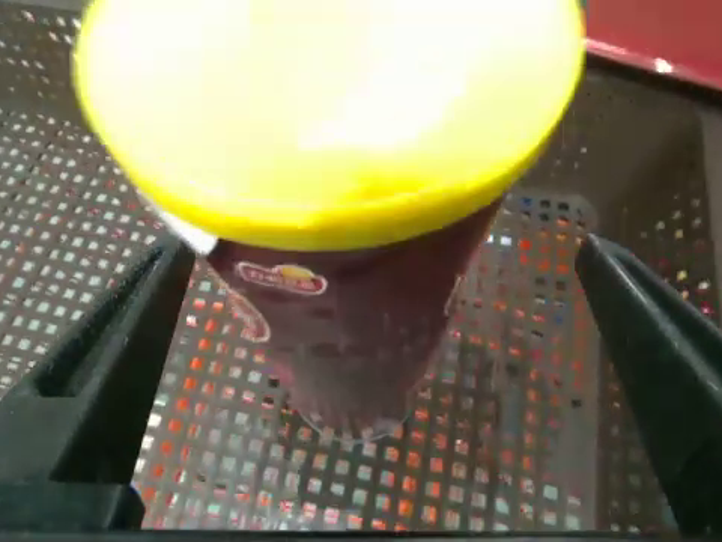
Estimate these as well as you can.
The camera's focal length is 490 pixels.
From where the picture was taken, pixel <459, 395> is about 273 mm away.
Pixel <513, 401> appears at a camera distance of 273 mm.
Pixel <33, 348> appears at a camera distance of 282 mm.
The estimated distance from pixel <459, 395> to pixel <554, 229> is 118 mm.
The camera is separated from pixel <415, 437> by 265 mm.
Measured from the camera, pixel <554, 229> is 305 mm away.
Going straight from pixel <33, 348> to pixel <479, 319> covers 263 mm.
